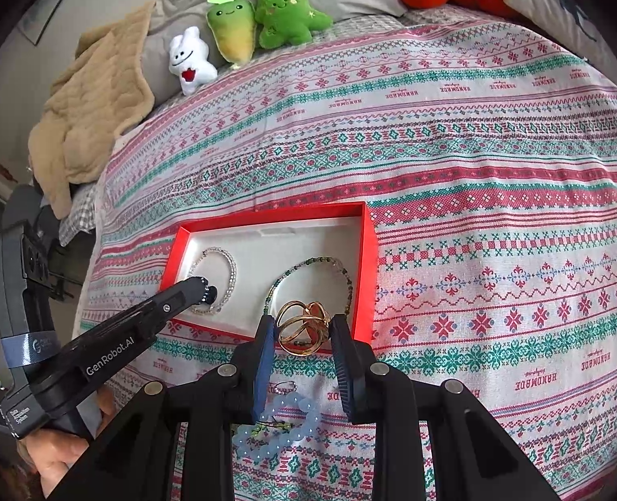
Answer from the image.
Judging by eye, the surface at [367, 439] is 13.7 centimetres from the camera.
From the viewpoint of this photo, the surface at [436, 290] is 16.4 centimetres away.
From where the picture was taken, the surface at [225, 219] is about 20.8 centimetres away.
From the lens, the surface at [225, 279] is about 20.2 centimetres away.
The picture puts the surface at [393, 353] at a depth of 15.6 centimetres.
Measured point to point, the surface at [367, 439] and the surface at [429, 303] are 10.9 centimetres apart.
